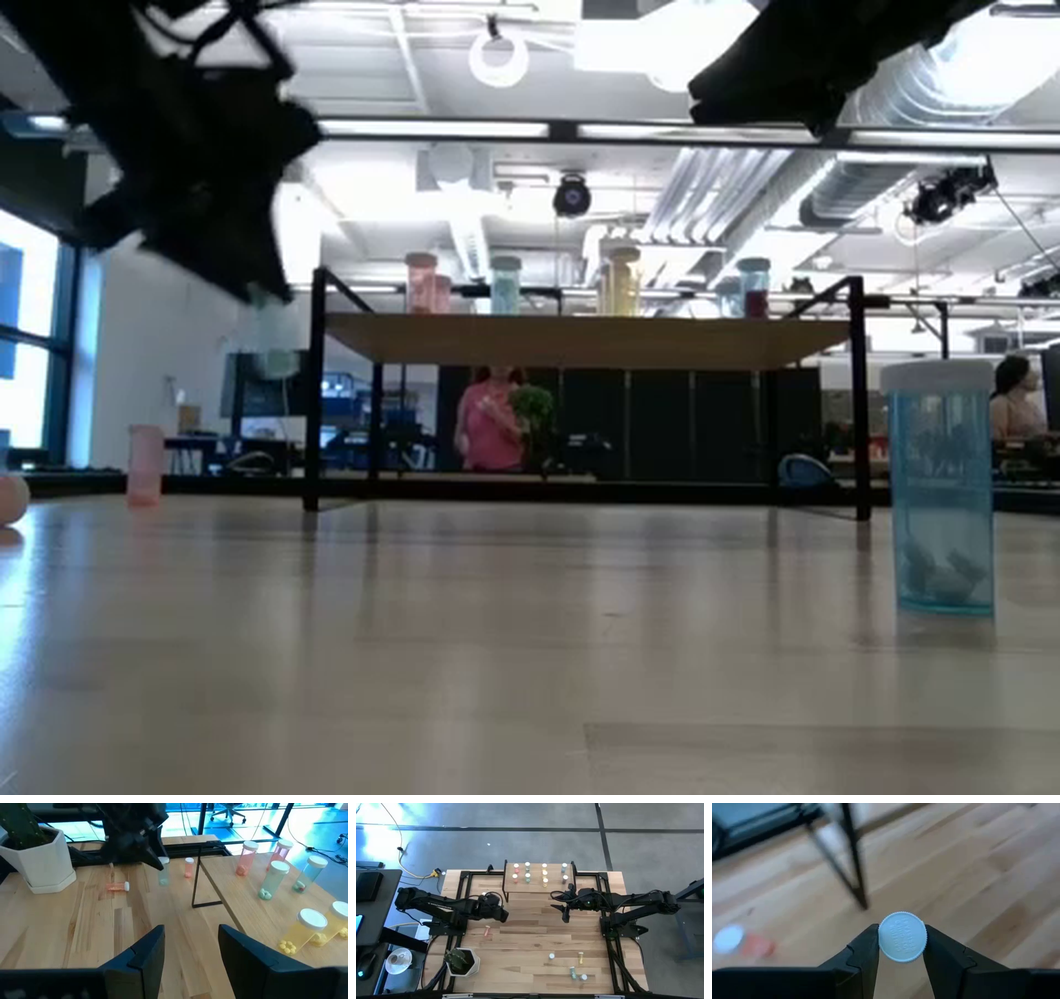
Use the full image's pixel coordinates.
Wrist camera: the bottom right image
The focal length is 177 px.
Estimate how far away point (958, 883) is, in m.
0.274
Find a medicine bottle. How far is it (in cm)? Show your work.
Pixel: (902, 937)
Endpoints: (902, 911), (902, 962)
Size in pixels = 962 - 911 = 51 px
Physical size ≈ 2.7 cm
Distance = focal length × physical size / size in pixels = 177 × 2.7 / 51 = 9.4 cm
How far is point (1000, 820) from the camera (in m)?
0.336
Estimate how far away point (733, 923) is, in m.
0.238
